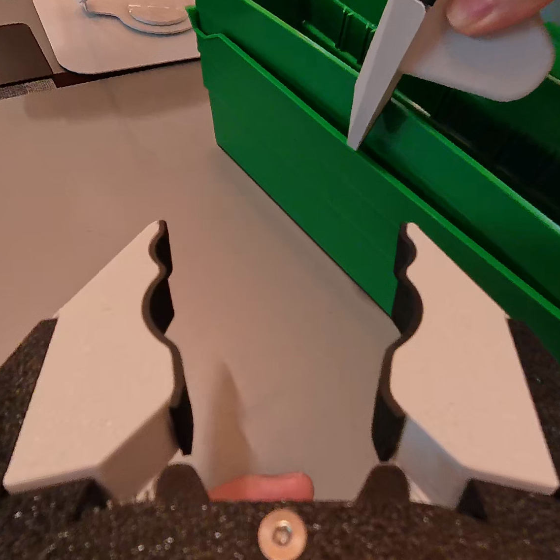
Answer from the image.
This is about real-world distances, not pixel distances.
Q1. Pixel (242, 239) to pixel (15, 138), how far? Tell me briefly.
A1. Estimated: 19.7 centimetres.

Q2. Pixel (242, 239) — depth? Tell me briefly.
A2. Approximately 28.0 centimetres.

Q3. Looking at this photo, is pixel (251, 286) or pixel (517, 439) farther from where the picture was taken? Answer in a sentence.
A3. The farther one is pixel (251, 286).

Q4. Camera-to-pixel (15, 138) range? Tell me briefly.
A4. Looks like 30.5 centimetres.

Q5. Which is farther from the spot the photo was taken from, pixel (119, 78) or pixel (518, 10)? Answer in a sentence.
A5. Pixel (119, 78) is the farther one.

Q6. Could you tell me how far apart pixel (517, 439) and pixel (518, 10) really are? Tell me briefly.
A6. Roughly 12.9 centimetres.

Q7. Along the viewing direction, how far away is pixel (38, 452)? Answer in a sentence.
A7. The camera is 6.5 centimetres from pixel (38, 452).

